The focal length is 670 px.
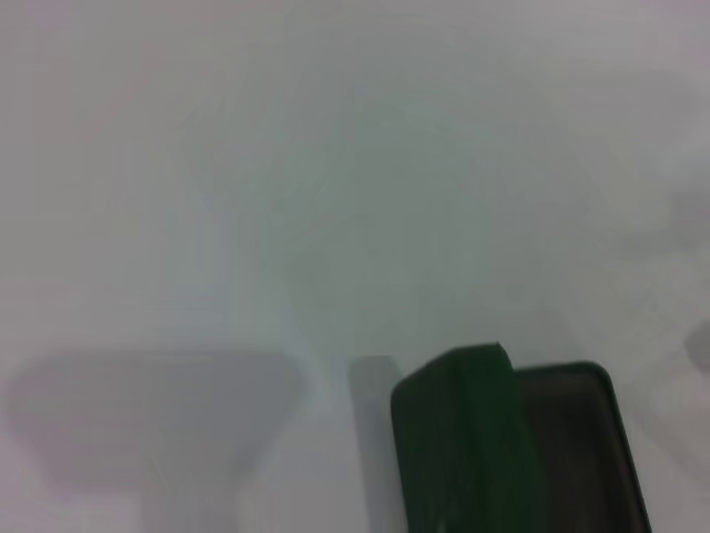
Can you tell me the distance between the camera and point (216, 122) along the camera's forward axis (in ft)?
2.156

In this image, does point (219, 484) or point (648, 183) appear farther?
point (648, 183)

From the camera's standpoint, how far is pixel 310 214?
64.0 centimetres

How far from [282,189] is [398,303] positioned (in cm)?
15.5

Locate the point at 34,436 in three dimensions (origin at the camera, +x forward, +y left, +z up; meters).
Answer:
(0.564, 0.258, -0.139)

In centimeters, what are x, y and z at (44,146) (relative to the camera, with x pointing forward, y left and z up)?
(63.6, 28.2, 11.5)

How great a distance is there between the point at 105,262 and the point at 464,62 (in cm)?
41.0

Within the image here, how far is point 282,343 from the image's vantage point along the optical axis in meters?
0.603

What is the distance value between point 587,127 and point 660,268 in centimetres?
16.2

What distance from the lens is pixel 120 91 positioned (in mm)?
659

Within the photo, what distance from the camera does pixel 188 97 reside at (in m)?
0.662

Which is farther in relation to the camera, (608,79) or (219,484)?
(608,79)

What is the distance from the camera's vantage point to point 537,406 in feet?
2.071

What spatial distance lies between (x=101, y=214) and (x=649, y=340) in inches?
20.79

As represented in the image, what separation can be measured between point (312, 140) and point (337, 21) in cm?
13.9

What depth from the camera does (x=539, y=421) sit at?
2.063ft

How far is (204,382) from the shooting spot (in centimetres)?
58.8

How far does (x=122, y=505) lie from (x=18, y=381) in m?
0.138

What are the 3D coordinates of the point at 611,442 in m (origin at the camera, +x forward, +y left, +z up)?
(0.630, -0.244, -0.160)

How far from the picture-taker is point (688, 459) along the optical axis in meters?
0.628
